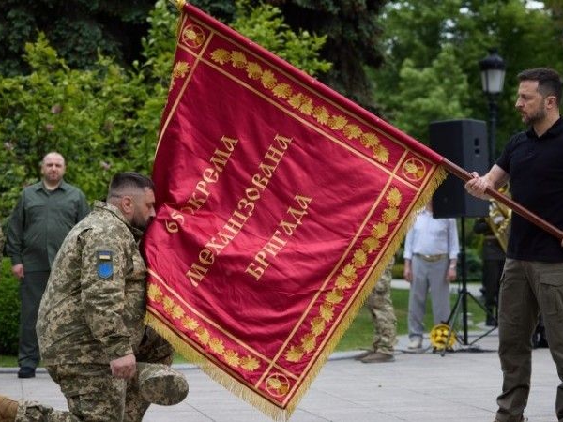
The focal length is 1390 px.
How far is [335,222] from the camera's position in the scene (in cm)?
814

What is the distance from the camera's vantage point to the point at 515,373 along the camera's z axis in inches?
365

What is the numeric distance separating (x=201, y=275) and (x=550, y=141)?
259 cm

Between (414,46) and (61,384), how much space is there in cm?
5612

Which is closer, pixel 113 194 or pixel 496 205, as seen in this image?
pixel 113 194

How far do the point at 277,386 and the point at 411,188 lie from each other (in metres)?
1.41

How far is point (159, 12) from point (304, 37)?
280 cm

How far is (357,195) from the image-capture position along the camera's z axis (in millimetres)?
8174

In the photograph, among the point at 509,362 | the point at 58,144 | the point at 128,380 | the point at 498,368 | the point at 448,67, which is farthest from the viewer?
the point at 448,67

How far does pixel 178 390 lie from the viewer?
25.4 feet

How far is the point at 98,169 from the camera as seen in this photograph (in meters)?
17.9

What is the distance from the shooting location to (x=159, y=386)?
775 cm

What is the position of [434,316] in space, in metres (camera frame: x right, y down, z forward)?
(1.98, 1.36, 17.92)

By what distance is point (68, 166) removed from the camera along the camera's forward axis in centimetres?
1764

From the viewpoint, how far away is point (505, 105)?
58673mm

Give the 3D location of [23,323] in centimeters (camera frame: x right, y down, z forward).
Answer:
(-266, 116, 1443)

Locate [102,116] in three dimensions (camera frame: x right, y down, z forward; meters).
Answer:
(-2.35, -1.24, 18.38)

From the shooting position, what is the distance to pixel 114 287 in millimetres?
7558

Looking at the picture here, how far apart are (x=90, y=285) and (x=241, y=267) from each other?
91 cm

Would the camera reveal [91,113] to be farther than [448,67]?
No

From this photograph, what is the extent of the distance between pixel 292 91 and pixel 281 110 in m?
0.13

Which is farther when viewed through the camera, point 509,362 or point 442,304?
point 442,304

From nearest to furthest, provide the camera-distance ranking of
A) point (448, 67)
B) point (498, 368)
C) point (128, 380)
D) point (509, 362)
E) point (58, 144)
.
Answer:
point (128, 380) → point (509, 362) → point (498, 368) → point (58, 144) → point (448, 67)
